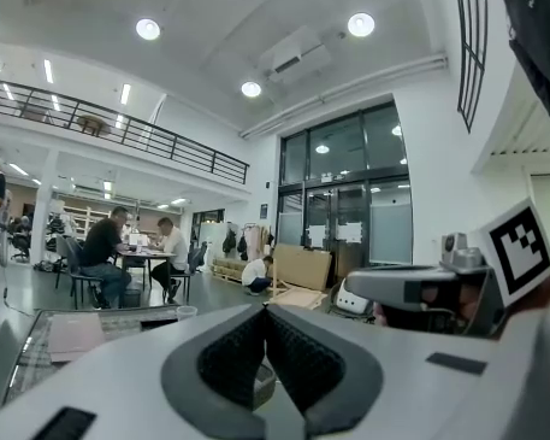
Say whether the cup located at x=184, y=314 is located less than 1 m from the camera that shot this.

yes

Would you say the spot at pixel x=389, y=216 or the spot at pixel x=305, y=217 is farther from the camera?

the spot at pixel x=305, y=217

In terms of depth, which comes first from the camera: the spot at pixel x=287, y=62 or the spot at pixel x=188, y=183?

the spot at pixel x=287, y=62

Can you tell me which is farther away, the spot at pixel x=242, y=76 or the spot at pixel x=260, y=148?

the spot at pixel x=260, y=148

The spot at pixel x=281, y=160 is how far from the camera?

5.57 m

